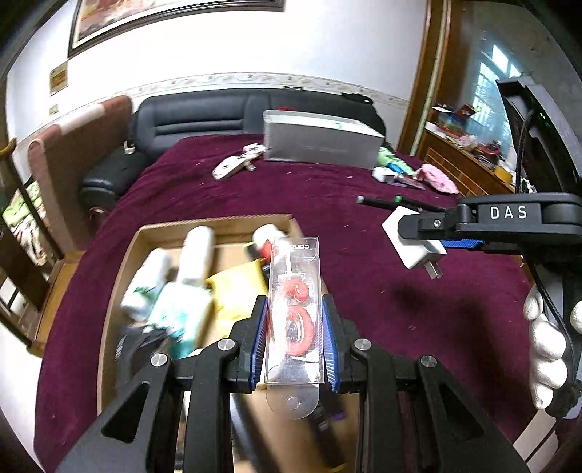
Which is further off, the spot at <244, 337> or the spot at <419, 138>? It would be the spot at <419, 138>.
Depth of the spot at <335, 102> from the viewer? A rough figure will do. Roughly 1.3 m.
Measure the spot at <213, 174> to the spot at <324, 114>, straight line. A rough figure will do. Around 1.3 m, point to point.
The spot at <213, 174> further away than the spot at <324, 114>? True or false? false
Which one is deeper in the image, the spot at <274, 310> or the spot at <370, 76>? The spot at <370, 76> is more distant.
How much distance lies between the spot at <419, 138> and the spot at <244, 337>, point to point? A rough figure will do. ~1.8 m
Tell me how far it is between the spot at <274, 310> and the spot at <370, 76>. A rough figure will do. Estimated: 2.0 m.
